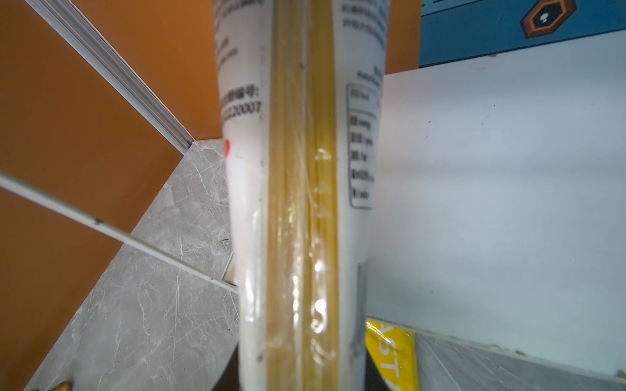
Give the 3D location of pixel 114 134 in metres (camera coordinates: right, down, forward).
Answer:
(-0.450, -0.124, 0.514)

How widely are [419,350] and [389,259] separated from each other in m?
0.166

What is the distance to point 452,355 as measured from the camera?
207 millimetres

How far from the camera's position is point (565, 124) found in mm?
126

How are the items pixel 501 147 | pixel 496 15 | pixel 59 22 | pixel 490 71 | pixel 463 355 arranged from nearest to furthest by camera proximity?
pixel 501 147 < pixel 490 71 < pixel 463 355 < pixel 496 15 < pixel 59 22

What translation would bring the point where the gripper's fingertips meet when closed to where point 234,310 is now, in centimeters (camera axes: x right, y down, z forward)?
(-10.2, 10.6, 21.4)

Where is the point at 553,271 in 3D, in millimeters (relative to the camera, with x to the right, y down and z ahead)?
(104, 32, 92)

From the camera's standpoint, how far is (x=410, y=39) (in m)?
0.318

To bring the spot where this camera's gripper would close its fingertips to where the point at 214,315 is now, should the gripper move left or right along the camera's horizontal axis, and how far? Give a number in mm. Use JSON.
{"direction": "left", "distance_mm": 132}

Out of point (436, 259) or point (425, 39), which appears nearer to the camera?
point (436, 259)

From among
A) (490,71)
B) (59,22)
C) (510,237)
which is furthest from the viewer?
(59,22)

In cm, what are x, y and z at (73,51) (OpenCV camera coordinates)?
(-47.2, -26.4, 44.3)

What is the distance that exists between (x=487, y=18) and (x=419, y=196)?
0.990ft

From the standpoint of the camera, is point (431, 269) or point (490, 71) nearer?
point (431, 269)

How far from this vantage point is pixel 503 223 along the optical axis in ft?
0.356

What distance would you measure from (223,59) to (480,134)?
15.7 centimetres

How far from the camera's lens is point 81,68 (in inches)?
17.95

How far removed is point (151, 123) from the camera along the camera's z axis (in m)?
0.583

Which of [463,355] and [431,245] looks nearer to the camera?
[431,245]

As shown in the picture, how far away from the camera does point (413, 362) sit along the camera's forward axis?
7.91 inches

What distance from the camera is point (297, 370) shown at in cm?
5.1

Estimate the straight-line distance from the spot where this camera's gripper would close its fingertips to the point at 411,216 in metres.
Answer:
0.077

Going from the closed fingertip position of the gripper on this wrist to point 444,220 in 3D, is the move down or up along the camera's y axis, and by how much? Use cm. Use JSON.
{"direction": "up", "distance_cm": 3.6}

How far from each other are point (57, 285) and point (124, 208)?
17.4 cm

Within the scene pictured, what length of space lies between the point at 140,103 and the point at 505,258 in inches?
28.23

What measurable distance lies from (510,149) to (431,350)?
18.8cm

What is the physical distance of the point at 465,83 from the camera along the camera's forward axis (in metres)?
0.170
